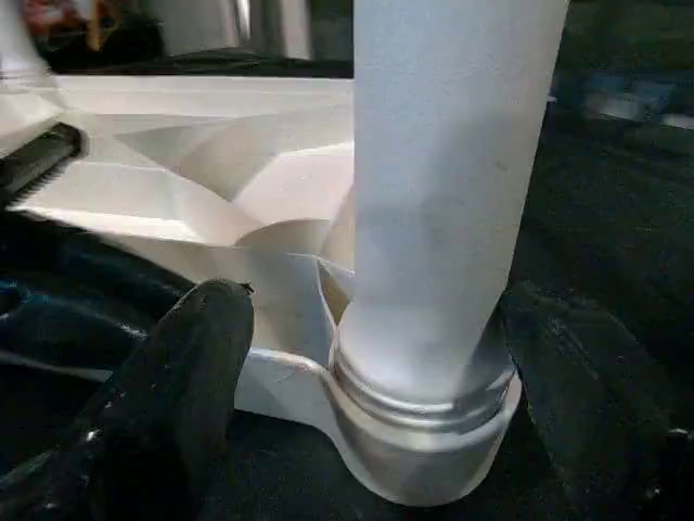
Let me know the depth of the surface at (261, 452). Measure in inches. approx. 7.2 in
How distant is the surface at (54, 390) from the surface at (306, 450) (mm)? approx. 136 mm
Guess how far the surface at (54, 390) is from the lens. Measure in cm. approx. 21.5 cm
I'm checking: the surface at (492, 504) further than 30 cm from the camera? no
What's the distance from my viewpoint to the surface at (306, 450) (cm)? approx. 18.2 cm
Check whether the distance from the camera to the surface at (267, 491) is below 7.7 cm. no
